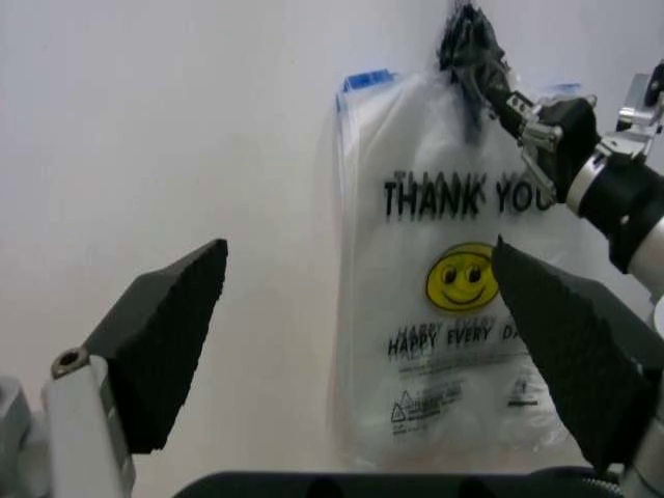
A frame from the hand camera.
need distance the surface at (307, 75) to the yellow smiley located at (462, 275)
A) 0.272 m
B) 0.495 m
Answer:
A
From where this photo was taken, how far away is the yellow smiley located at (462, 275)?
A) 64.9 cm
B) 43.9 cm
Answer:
B
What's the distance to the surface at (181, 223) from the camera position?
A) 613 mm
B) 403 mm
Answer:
B
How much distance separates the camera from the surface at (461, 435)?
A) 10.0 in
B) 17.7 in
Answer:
B
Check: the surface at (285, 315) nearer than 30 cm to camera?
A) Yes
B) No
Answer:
B
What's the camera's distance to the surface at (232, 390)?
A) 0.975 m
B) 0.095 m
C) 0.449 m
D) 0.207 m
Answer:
C
